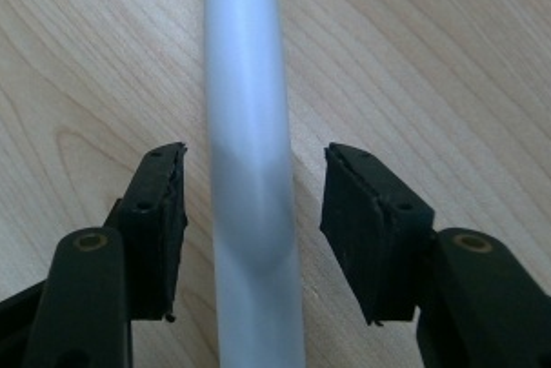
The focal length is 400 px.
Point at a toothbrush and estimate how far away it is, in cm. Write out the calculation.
Location: (251, 190)
Opposite edges: (212, 151), (290, 147)
Size in the image = √((290 − 212)² + (151 − 147)²) = 78 px
Actual size ≈ 2.3 cm
Distance = focal length × actual size ÷ size in the image = 400 × 2.3 ÷ 78 = 11.8 cm
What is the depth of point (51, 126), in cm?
13.3
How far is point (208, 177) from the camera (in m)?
0.131
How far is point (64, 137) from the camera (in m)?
0.133
